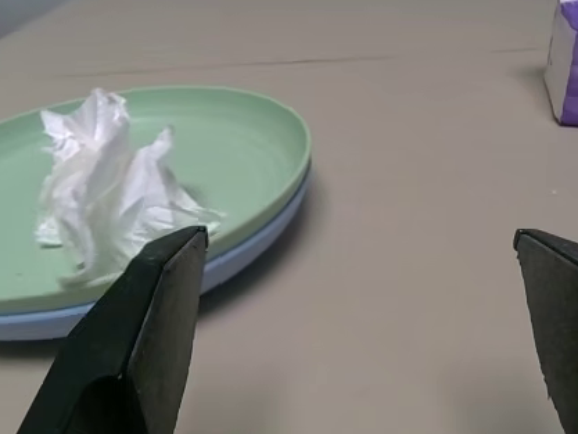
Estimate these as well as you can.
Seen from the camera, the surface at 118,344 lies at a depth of 8.1 centimeters.
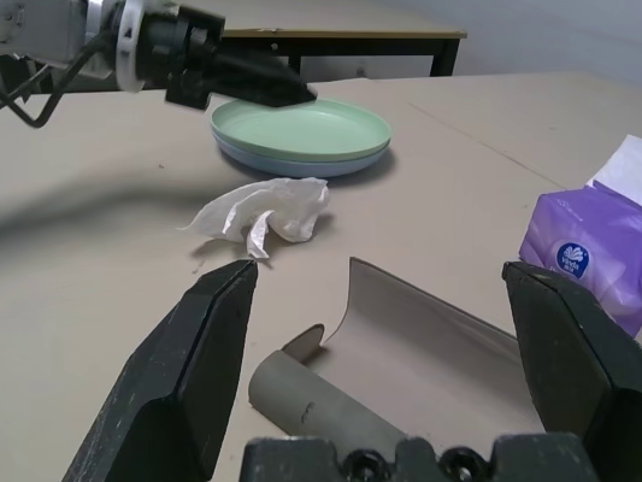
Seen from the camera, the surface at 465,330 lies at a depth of 23.9 centimeters.
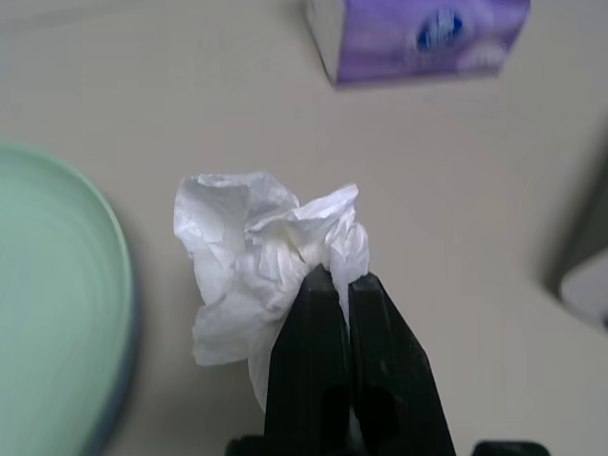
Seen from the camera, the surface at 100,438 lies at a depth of 15.5 centimeters.
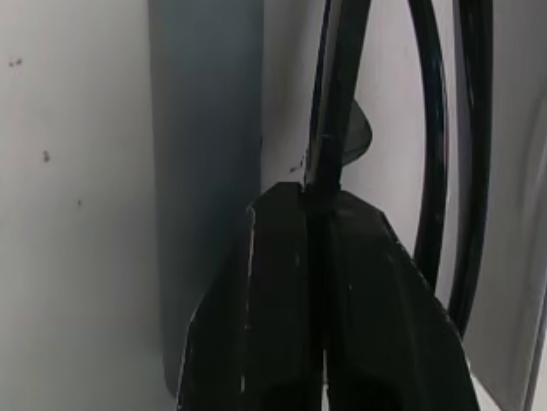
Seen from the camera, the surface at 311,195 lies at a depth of 12.2 centimeters.
